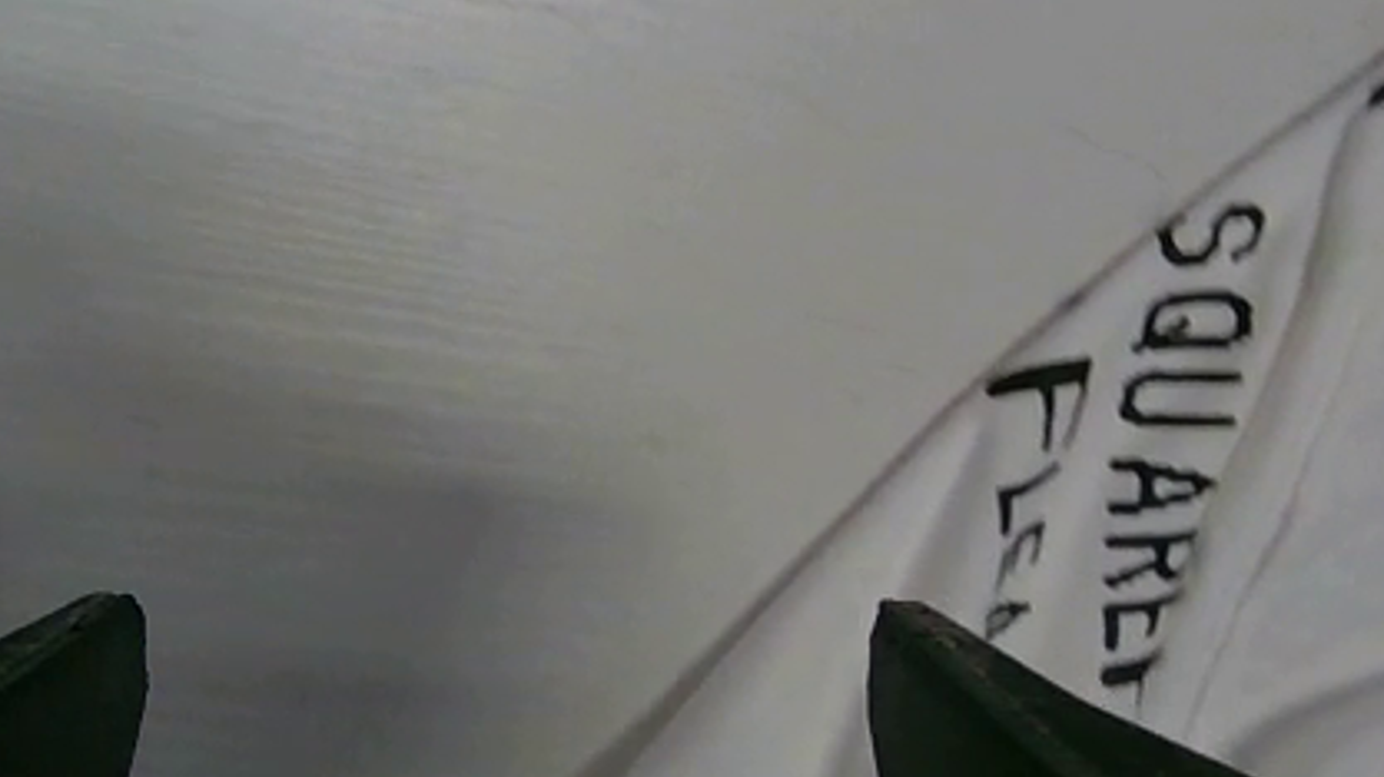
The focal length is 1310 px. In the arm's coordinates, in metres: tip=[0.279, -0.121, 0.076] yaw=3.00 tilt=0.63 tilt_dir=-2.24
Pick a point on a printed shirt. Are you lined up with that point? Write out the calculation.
Printed shirt: at (1369, 635)
Spot straight below the gripper: (379, 460)
Offset right in the image ~ 0.218 m
Offset up in the image ~ -0.063 m
Image right, in the arm's axes = (cos(yaw), sin(yaw)) = (cos(3.00), sin(3.00)) = (-0.990, 0.141)
Image up, in the arm's axes = (-sin(yaw), cos(yaw)) = (-0.141, -0.990)
Move = offset right * image right + offset up * image up = 0.218 * (-0.990, 0.141) + (-0.063) * (-0.141, -0.990) = (-0.207, 0.093) m
Target = tip + move = (0.279, -0.121) + (-0.207, 0.093) = (0.072, -0.028) m
Length of the move = sqrt((-0.207)**2 + 0.093**2) = 0.227 m
Lined up (within 0.02 m)? 0.227 >= 0.02, so no
